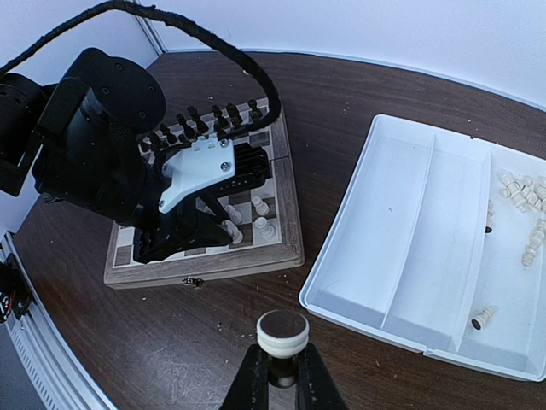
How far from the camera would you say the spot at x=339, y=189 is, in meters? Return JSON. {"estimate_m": 0.370}
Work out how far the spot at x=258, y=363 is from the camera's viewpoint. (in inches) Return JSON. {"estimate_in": 3.0}
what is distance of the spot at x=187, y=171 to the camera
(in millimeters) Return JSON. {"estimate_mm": 221}
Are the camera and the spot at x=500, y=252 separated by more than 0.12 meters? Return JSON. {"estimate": true}
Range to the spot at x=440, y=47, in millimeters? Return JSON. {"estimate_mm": 410}
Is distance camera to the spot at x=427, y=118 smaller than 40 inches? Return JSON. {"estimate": true}
